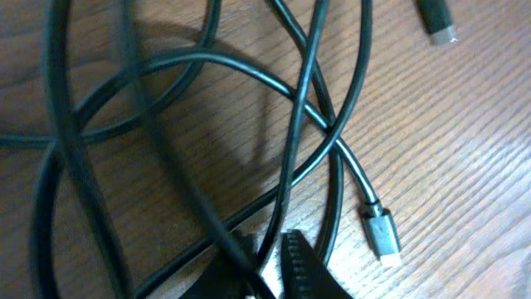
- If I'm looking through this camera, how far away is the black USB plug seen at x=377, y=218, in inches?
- around 4.6 in
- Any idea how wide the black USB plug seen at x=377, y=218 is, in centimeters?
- around 1.2 cm
